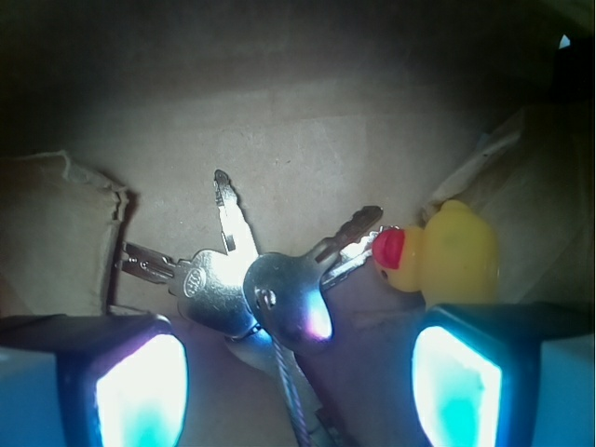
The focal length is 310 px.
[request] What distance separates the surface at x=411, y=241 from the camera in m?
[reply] 0.077 m.
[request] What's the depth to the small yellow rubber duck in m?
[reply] 0.071 m.
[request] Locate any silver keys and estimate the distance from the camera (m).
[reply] x=271, y=293, 0.092 m
